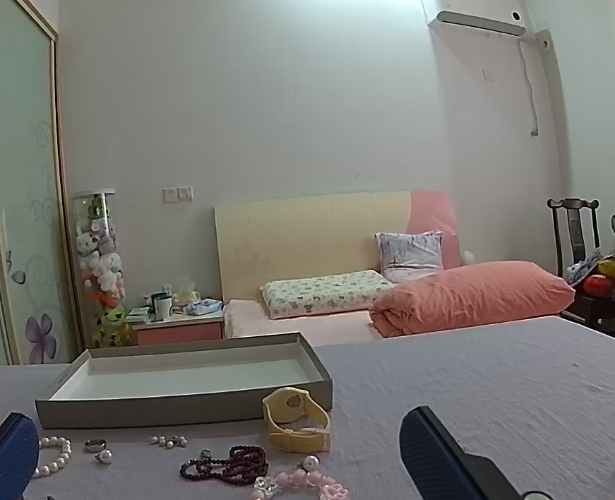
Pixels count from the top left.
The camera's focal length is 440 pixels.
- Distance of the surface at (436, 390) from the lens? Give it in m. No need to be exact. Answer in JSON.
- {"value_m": 0.5}
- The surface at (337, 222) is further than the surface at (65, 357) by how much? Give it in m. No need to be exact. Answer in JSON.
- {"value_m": 0.5}
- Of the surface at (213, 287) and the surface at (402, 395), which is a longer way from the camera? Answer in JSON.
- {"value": "surface at (213, 287)"}
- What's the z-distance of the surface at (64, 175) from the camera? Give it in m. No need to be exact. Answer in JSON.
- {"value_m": 2.3}
